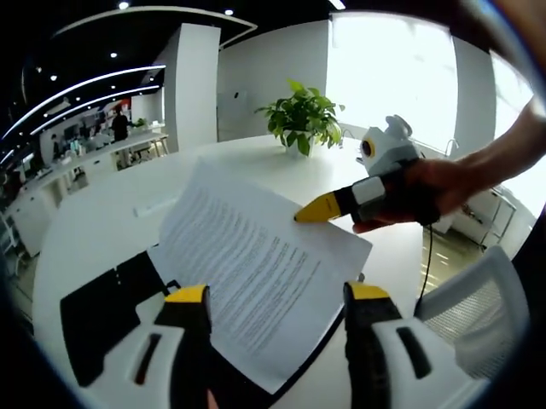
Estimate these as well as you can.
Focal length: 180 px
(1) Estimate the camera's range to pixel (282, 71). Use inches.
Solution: 87.9
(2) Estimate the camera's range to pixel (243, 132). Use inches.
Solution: 122.9
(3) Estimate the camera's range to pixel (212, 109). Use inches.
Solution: 99.3
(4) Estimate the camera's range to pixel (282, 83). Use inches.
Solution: 91.7
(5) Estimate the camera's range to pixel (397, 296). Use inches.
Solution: 8.0
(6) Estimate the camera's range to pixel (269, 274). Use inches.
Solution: 7.1
